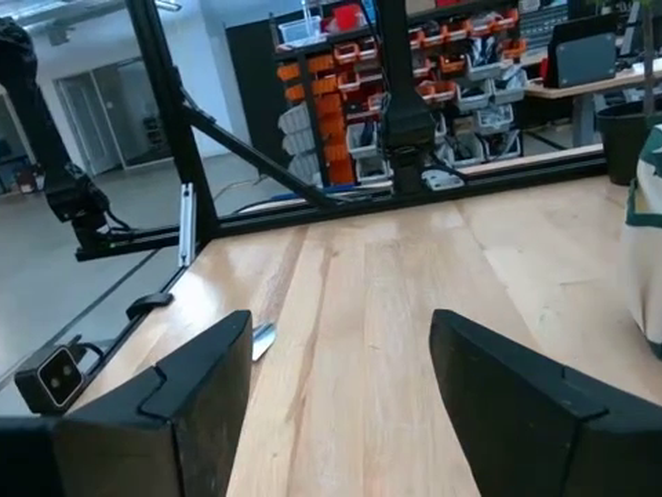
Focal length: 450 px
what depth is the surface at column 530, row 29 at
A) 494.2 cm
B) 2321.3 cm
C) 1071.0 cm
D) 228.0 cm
D
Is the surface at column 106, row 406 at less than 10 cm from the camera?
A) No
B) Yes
B
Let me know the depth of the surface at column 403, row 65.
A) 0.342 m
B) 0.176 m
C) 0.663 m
C
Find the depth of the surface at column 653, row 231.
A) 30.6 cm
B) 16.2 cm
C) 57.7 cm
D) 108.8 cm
A
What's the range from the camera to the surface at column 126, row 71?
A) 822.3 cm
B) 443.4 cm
B
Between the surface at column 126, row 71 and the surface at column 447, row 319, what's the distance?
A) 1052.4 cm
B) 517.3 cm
B
